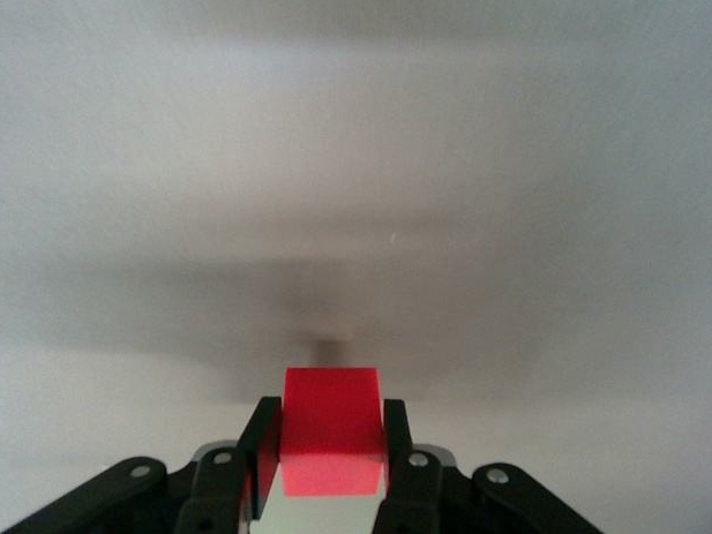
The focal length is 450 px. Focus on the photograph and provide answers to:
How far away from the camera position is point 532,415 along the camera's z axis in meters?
0.214

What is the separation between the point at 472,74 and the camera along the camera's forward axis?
120 millimetres

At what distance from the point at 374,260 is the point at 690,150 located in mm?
103

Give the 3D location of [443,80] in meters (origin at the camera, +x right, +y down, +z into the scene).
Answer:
(0.024, -0.050, 0.121)

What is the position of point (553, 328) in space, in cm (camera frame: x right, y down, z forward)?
(7.9, 2.5, 17.8)

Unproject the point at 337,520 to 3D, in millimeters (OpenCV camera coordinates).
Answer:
(-12, 159, 276)

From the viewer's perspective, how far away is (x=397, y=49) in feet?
0.380

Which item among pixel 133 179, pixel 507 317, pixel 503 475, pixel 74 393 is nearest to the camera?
pixel 503 475

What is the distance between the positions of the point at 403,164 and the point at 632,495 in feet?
0.862

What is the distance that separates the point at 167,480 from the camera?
11.3 cm

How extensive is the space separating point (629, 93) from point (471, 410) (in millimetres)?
146

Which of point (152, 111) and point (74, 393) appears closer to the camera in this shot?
point (152, 111)

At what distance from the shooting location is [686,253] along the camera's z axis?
0.157 m

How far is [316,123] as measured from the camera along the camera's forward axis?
0.127 meters

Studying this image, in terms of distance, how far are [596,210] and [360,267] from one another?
0.264 ft

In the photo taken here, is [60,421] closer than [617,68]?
No

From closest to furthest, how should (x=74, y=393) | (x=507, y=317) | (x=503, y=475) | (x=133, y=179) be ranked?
(x=503, y=475) → (x=133, y=179) → (x=507, y=317) → (x=74, y=393)

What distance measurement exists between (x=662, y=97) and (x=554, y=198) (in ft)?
0.127

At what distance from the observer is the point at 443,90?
0.122 meters

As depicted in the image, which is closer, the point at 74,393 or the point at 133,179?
the point at 133,179

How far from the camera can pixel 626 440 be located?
229 millimetres

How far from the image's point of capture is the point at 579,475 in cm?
25.1

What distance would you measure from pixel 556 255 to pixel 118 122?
5.74 inches
